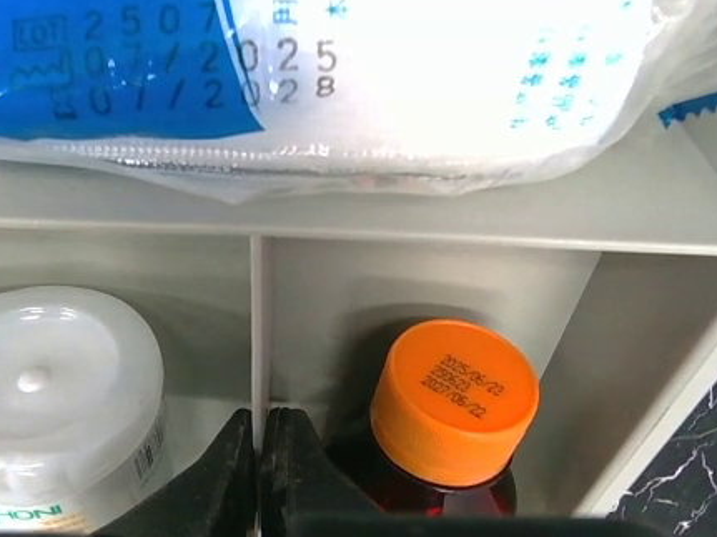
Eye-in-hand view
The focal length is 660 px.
- What's the orange cap's width (m)? Answer in JSON.
- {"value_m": 0.026}
- Could you estimate how far the orange cap is from the camera (m)? Answer in JSON.
- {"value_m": 0.111}
- Checking: how far is the white jar located at (27, 404) from the orange cap located at (456, 398) (m)? Answer in JSON.
- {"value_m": 0.071}
